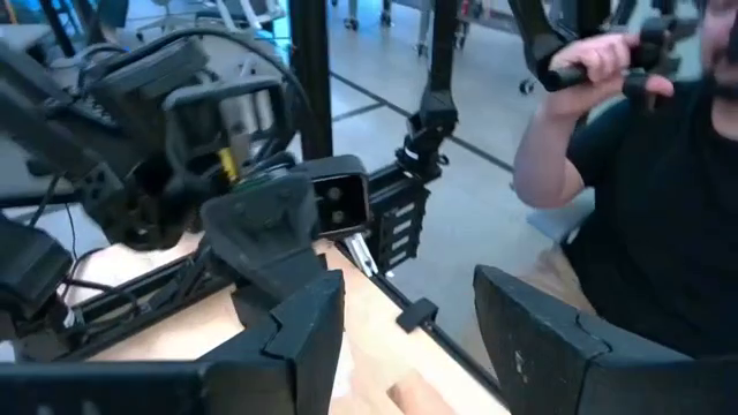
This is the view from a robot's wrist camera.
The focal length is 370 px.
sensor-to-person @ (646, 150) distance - 57.8 cm.
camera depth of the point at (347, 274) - 53.4 cm.
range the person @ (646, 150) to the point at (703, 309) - 25.4 cm.
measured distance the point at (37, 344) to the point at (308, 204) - 39.0 cm.
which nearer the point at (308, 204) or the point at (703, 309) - The point at (308, 204).
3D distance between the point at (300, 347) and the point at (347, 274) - 47.6 cm.
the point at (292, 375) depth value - 6.0 cm.
